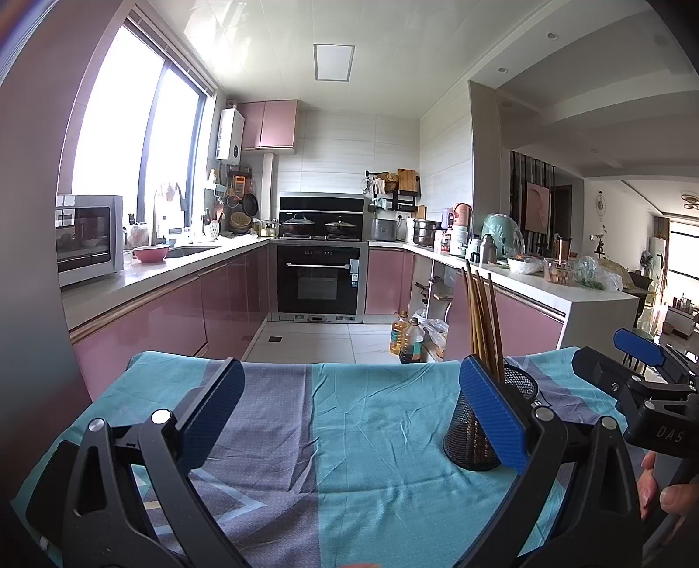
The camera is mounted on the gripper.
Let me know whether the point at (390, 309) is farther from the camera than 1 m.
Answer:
Yes.
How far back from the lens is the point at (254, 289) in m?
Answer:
1.95 m.
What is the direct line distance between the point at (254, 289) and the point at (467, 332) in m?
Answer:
1.50 m.
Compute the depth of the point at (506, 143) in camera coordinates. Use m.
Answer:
2.69 m.
